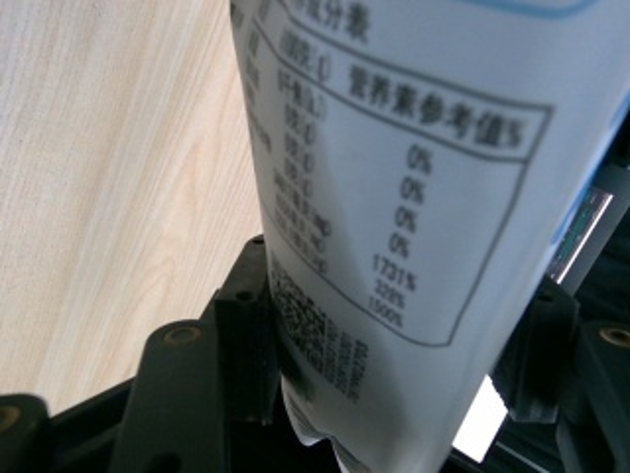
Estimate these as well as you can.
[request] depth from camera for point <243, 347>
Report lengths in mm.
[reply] ~77 millimetres
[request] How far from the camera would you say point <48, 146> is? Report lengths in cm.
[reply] ~16.8 centimetres
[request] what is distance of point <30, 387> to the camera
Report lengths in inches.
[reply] ~8.5 inches
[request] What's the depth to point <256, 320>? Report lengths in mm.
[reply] ~77 millimetres
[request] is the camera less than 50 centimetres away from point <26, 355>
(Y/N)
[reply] Y
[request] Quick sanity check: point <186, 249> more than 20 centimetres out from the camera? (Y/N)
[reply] Y
